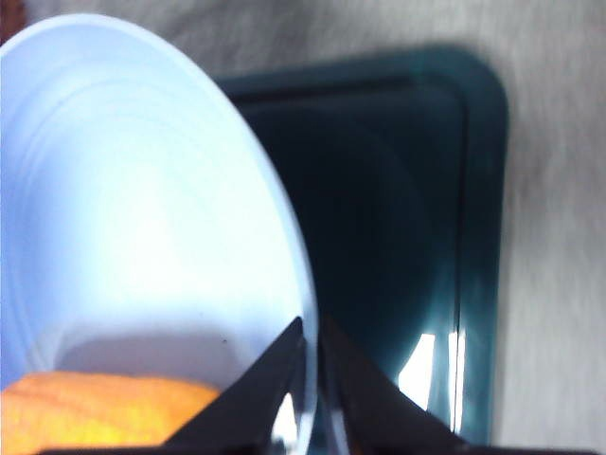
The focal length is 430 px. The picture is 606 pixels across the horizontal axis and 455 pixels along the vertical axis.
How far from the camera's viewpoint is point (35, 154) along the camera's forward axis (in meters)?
0.19

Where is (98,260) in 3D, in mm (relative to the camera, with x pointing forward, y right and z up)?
(189, -94, -15)

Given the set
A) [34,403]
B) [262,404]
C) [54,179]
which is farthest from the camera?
[54,179]

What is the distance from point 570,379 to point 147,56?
183 mm

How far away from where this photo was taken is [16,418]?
166mm

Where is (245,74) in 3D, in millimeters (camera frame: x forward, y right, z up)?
(198, -30, 70)

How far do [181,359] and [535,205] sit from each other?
143 mm

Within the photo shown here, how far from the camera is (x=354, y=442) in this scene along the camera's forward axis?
2.81 inches

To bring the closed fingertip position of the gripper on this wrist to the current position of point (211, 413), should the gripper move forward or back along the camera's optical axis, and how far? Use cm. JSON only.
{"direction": "back", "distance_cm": 5.0}

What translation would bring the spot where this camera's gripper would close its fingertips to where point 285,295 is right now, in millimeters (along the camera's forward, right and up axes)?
(18, -9, 7)

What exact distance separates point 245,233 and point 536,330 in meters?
0.11

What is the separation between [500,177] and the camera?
5.85 inches

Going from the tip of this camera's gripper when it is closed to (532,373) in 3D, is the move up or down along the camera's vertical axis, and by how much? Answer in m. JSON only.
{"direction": "down", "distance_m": 0.022}

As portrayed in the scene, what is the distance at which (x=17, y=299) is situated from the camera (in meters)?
0.21

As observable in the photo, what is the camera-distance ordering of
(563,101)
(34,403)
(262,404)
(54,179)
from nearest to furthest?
(262,404) < (563,101) < (34,403) < (54,179)

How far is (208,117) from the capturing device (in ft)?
0.49

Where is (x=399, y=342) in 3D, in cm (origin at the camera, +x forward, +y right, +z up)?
(17.0, 3.5, -4.6)

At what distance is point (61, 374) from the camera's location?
0.18 metres

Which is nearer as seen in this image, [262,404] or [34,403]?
[262,404]

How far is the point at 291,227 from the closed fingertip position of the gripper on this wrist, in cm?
3.3

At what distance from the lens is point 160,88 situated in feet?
0.51

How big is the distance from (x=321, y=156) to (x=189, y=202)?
5.7cm

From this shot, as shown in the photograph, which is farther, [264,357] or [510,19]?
[510,19]

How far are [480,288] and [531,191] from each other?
1.49 inches

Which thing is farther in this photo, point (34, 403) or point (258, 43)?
point (258, 43)

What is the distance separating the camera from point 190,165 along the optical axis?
16.0 centimetres
